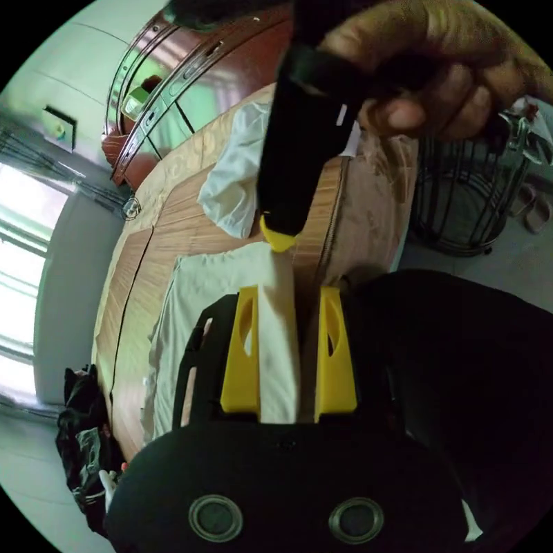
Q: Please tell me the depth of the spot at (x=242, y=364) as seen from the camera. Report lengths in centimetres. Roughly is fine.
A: 7 centimetres
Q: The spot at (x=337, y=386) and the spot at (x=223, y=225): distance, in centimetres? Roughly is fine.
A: 36 centimetres
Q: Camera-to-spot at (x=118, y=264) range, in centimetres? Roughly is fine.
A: 112 centimetres
